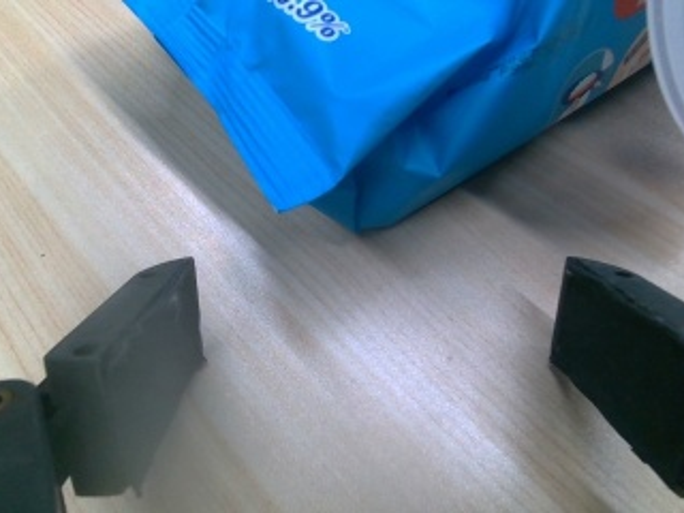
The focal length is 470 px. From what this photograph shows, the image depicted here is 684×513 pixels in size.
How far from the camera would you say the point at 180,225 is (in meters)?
0.119

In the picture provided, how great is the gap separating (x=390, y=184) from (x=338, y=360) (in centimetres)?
4.0

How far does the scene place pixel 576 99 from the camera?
11.3cm

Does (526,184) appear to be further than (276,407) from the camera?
Yes

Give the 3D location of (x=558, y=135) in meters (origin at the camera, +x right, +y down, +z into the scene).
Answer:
(0.062, -0.035, 0.134)

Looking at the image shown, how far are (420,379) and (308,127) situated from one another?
57 mm

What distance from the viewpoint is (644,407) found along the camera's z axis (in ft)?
0.231

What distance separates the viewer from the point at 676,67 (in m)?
0.083

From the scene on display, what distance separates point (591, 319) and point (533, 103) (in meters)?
0.048

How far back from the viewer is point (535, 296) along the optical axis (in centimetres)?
11.0

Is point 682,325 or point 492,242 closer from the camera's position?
point 682,325

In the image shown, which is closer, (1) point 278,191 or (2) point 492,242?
(1) point 278,191

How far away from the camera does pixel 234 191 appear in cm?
12.4

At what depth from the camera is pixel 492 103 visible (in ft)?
0.292

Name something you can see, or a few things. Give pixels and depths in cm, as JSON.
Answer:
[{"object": "wipes pack", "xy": [385, 97], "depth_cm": 8.1}]

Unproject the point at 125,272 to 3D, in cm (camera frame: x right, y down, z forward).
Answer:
(-5.3, 0.4, 11.3)

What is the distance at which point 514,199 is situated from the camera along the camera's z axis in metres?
0.123

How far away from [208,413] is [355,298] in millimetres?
41
